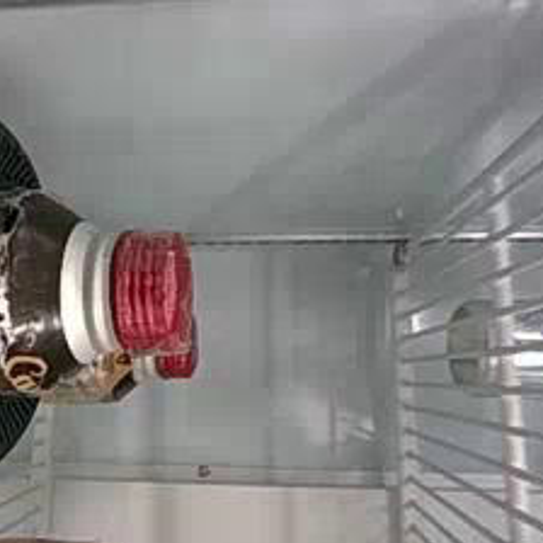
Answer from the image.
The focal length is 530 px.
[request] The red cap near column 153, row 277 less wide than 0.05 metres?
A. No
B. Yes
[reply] B. Yes
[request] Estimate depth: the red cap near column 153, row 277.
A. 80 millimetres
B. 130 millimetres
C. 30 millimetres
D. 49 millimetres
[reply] B. 130 millimetres
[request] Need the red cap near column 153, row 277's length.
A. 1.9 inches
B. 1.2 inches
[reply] B. 1.2 inches
